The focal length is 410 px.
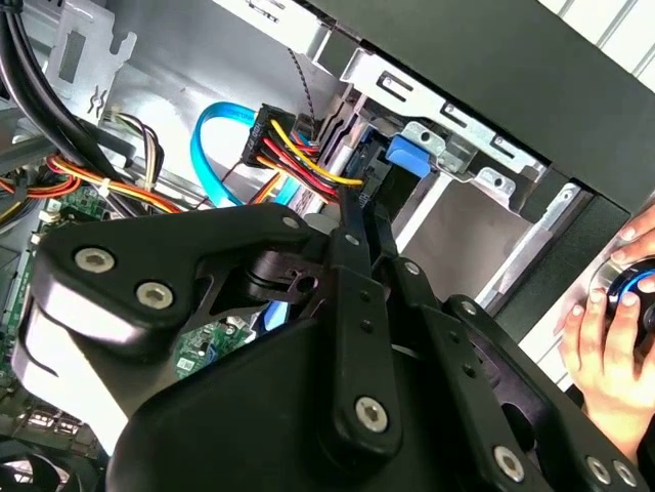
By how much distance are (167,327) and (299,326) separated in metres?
0.029

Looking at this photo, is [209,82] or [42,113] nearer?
[42,113]

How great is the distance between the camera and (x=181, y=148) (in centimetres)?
29.8

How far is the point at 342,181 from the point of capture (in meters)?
0.164

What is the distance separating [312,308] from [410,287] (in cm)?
3.1

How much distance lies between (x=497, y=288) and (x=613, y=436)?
15.34 inches

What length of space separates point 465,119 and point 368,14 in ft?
0.152

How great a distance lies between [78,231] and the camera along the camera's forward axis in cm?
7.4

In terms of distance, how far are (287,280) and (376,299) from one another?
0.097ft

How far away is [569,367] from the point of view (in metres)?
0.387

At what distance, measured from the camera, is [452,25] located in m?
0.120

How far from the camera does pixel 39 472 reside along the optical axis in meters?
0.311

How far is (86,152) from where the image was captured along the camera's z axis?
20.2cm

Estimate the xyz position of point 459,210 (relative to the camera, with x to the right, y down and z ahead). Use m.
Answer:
(0.083, -0.021, 0.255)

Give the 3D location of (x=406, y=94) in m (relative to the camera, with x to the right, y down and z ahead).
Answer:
(0.026, -0.049, 0.132)

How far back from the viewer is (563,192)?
151mm

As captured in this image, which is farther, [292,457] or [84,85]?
[84,85]

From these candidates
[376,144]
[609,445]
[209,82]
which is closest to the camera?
[609,445]

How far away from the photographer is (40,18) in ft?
0.815

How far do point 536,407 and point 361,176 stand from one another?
0.327ft

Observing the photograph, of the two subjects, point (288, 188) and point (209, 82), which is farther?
point (209, 82)

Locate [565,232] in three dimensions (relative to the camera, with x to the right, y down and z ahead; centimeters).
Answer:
(9.1, -0.4, 15.3)

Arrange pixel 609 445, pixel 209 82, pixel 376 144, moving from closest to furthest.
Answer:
pixel 609 445, pixel 376 144, pixel 209 82
